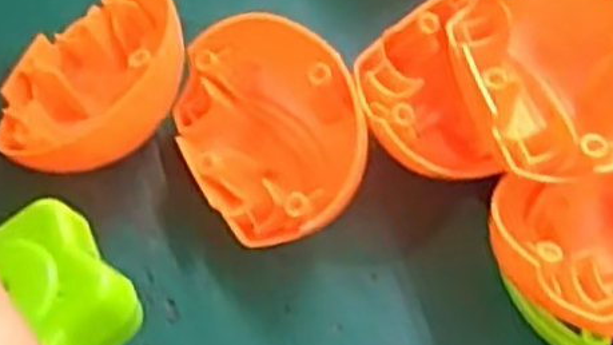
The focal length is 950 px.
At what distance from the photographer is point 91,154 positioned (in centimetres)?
34.7

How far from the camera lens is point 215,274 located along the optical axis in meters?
0.36

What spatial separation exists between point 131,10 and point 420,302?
0.17 metres

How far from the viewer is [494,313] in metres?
0.37

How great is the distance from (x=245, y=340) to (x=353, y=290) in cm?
4.5

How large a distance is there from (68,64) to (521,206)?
19.5 cm

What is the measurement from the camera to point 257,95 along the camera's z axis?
389 mm

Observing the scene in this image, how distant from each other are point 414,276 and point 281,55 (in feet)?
0.33

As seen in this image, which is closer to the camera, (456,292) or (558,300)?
(558,300)

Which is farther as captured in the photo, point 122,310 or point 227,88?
point 227,88

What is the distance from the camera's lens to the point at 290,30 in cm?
37.0

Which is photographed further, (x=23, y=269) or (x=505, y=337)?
(x=505, y=337)

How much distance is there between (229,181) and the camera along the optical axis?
1.197 ft

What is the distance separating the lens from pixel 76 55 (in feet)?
1.30

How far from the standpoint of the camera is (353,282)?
14.34 inches

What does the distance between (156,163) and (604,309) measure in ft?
0.59

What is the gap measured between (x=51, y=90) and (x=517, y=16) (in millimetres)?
189

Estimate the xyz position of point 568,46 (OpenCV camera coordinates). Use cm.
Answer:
(10.0, -4.8, 36.5)

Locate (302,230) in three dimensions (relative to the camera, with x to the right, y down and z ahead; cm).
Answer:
(-0.2, 2.1, 34.2)

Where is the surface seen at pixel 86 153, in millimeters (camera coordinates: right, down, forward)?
(-81, -7, 345)

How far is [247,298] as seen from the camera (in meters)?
0.36
